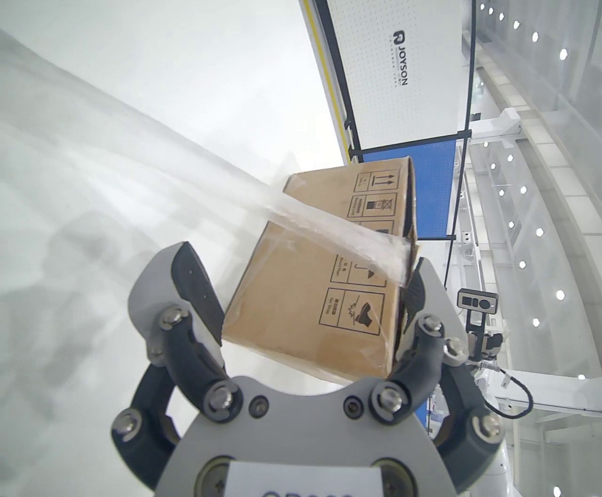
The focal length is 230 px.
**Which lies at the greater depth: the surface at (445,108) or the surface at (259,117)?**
the surface at (445,108)

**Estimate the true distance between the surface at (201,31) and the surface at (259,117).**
3.7 inches

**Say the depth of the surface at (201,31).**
7.5 inches

